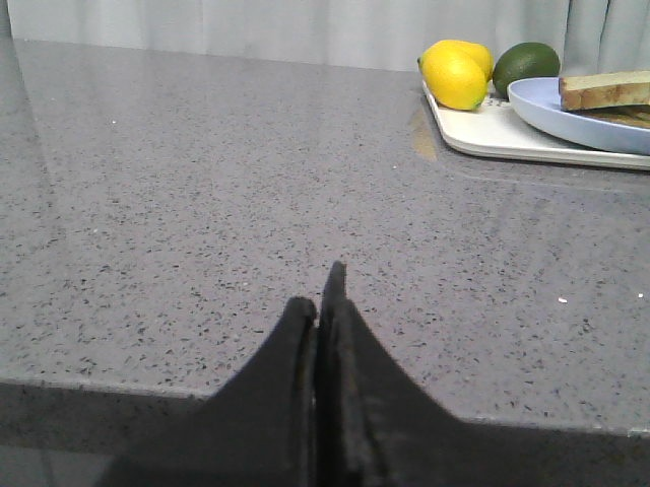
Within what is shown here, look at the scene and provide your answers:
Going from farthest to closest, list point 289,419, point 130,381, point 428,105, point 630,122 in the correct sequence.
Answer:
point 428,105
point 630,122
point 130,381
point 289,419

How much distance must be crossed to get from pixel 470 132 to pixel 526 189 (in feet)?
0.430

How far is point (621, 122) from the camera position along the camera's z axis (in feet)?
1.479

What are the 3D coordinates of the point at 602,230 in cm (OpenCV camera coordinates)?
(17.7, 0.6, 32.1)

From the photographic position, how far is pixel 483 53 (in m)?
0.586

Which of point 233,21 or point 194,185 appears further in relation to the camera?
point 233,21

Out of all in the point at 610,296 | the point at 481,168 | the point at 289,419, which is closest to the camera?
the point at 289,419

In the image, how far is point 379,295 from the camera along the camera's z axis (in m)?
0.245

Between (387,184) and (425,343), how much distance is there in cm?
17.1

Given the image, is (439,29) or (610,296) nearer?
(610,296)

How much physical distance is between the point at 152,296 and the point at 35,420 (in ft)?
0.218

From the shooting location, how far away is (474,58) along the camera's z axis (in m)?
0.572

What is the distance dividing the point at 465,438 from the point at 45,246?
26.1 centimetres

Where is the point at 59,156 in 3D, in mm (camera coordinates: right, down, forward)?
(-198, -48, 373)

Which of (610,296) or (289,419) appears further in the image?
(610,296)

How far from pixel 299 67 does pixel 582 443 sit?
63.1cm

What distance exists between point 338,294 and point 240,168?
27.0cm

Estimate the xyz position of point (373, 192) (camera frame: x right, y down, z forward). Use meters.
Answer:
(0.034, -0.020, 0.353)

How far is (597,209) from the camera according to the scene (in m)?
0.349

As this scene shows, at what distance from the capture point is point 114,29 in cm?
73.4

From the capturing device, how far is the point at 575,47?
719mm

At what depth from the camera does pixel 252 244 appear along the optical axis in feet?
0.920

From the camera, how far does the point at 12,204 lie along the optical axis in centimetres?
30.4
